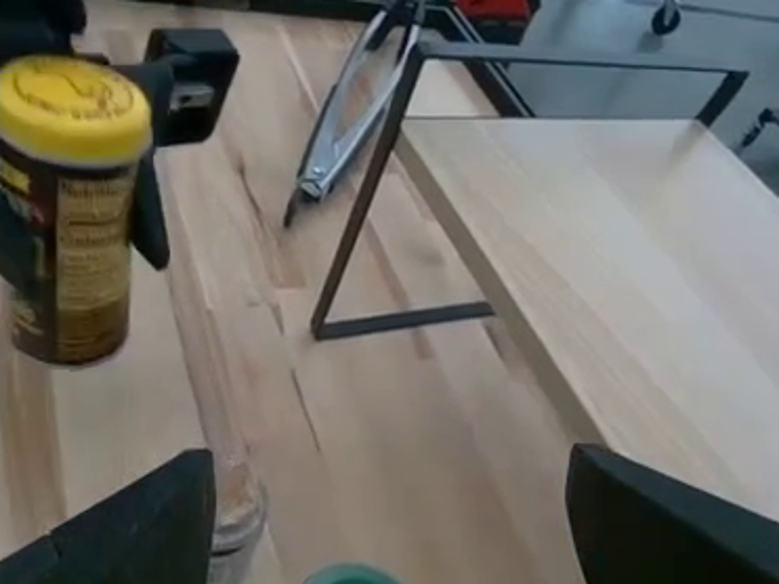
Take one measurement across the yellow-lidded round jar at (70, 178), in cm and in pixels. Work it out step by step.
Physical span ≈ 11.5 cm
Endpoints: (70, 57), (70, 362)
Apparent span = 362 - 57 = 305 px
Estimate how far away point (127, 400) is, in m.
0.35
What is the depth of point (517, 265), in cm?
25.7
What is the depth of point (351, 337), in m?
0.42
